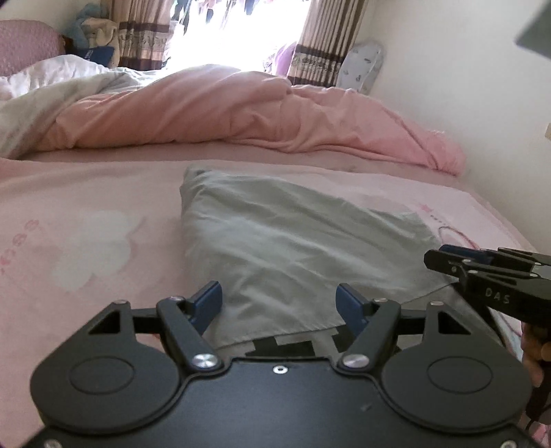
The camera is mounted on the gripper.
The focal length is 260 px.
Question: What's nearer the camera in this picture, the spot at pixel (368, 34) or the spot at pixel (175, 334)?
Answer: The spot at pixel (175, 334)

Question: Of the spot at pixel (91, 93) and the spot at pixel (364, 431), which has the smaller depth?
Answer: The spot at pixel (364, 431)

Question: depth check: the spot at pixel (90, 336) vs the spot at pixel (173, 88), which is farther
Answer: The spot at pixel (173, 88)

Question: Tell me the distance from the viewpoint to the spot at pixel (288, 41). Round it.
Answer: 71 inches

